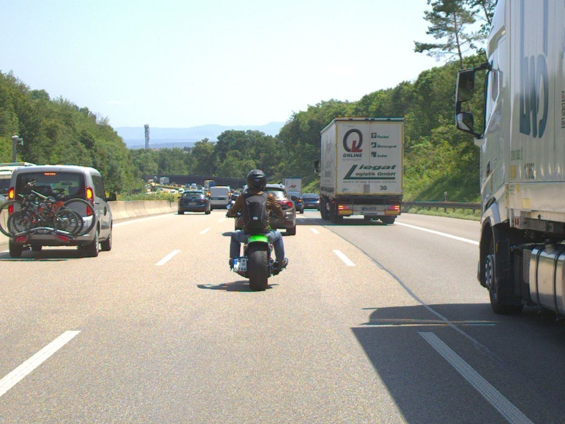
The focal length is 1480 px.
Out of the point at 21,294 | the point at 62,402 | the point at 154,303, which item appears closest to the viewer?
the point at 62,402

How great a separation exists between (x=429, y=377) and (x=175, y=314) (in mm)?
5806

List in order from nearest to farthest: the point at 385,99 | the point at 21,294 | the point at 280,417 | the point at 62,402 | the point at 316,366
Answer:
the point at 280,417 < the point at 62,402 < the point at 316,366 < the point at 21,294 < the point at 385,99

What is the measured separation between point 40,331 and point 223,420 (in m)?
5.60

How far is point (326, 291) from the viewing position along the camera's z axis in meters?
20.3

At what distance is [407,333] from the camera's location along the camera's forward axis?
582 inches

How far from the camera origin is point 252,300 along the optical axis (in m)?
18.8

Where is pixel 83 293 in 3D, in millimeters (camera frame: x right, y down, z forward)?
(-2629, 1073, 19573)

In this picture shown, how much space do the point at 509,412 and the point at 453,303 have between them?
861cm

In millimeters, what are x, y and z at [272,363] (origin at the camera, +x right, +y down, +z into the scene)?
(-84, 1265, 12486)

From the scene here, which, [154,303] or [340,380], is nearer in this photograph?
[340,380]

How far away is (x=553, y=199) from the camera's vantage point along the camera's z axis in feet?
44.9

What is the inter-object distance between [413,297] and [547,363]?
22.9 ft

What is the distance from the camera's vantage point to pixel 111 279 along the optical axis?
22.6 meters

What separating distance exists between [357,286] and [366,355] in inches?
328

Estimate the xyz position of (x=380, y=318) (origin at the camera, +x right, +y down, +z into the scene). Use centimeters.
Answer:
(108, 116, 1635)

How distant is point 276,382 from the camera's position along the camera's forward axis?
11134mm

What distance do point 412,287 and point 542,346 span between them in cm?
718

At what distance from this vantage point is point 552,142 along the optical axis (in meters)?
13.7

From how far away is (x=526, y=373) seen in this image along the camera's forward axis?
11607 mm

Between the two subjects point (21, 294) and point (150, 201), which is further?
point (150, 201)

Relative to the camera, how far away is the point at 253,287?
2073cm
